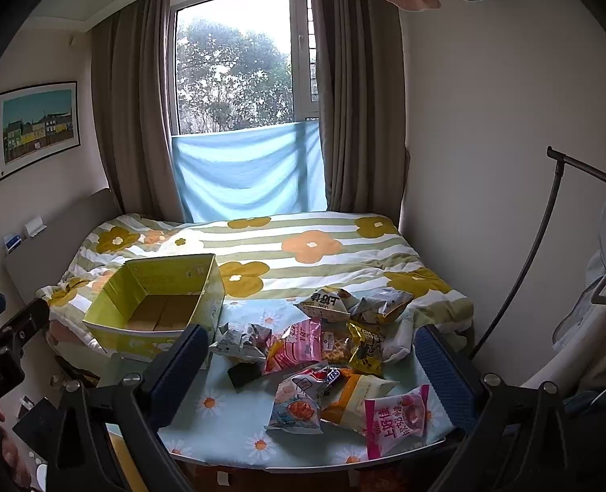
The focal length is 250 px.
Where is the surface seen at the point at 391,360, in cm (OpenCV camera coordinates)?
(16.5, 21.3, 39.8)

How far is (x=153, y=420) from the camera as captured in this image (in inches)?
2.14

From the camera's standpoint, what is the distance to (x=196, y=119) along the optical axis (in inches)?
58.08

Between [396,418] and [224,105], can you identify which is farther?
[224,105]

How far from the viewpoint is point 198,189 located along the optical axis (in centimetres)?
168.9

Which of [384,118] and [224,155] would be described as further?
[224,155]

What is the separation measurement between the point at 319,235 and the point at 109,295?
1017 mm

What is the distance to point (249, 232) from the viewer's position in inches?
53.03

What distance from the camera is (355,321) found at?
0.517 metres

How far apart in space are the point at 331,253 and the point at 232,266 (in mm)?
464

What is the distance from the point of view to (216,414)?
13.24 inches

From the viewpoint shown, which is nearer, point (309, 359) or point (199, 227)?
point (309, 359)

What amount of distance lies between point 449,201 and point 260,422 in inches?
43.57

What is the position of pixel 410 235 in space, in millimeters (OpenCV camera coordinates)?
(675, -69, 1440)

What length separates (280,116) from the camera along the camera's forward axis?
4.978 ft

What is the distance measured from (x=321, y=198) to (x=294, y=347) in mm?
1483

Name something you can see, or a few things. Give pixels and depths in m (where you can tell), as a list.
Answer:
- daisy-print cloth (230, 416): 0.336 m
- empty yellow-green cardboard box (158, 304): 0.587 m
- pink packet (397, 420): 0.276 m
- dark metal stand (542, 232)

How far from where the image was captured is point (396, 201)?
152.0cm
